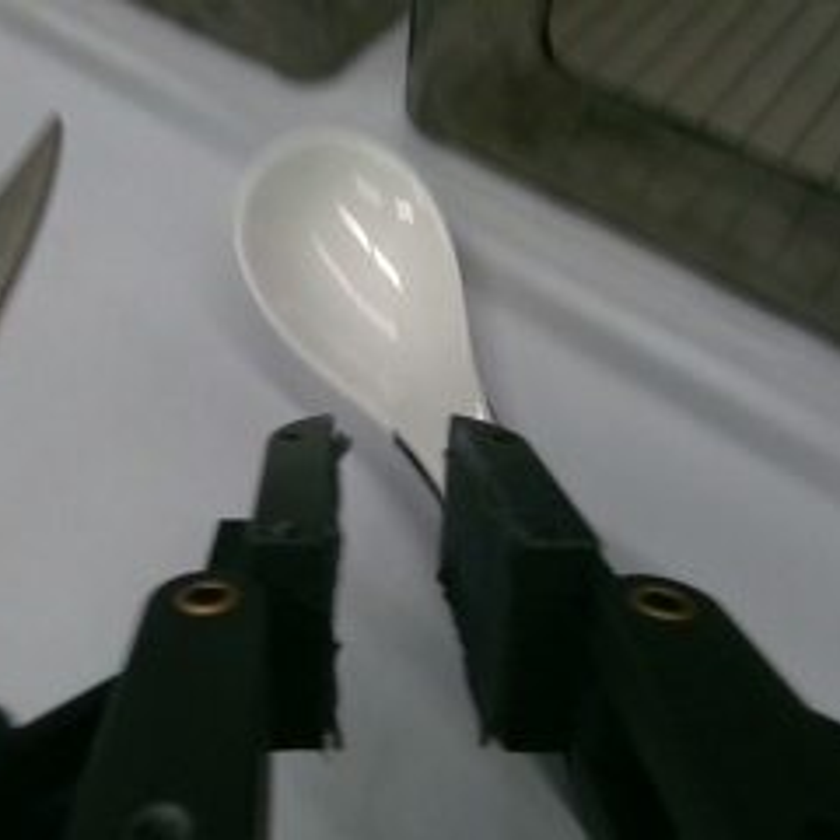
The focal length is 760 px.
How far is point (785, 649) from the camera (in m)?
0.121
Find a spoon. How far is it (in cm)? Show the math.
Pixel: (362, 264)
Opposite edges: (292, 348), (458, 266)
Size in the image = √((458 - 292)² + (348 - 266)²) = 185 px
Actual size ≈ 3.7 cm
Distance = focal length · actual size / size in the image = 760 · 3.7 / 185 = 15.2 cm
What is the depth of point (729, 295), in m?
0.157
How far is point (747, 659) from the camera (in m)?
0.061
